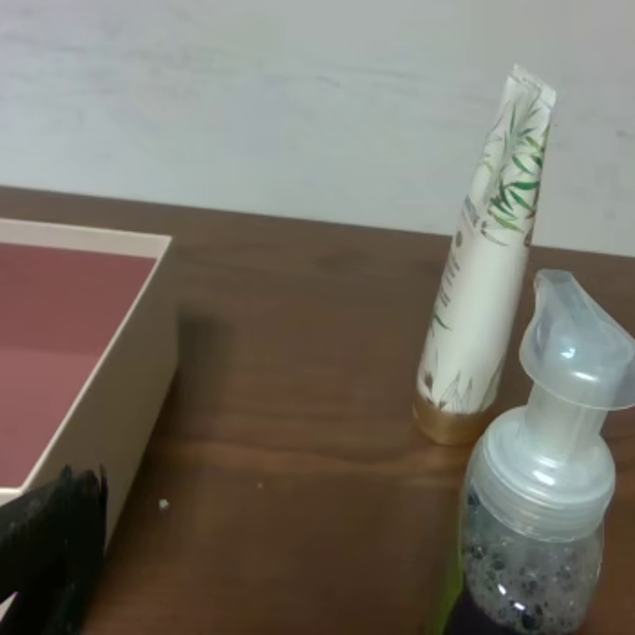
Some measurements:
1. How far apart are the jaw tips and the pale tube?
The pale tube sits 8.2 inches from the gripper's fingertips.
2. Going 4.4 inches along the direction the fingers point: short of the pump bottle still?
Nope
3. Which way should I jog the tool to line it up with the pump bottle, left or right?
With the gripper as reference, the pump bottle sits to the right.
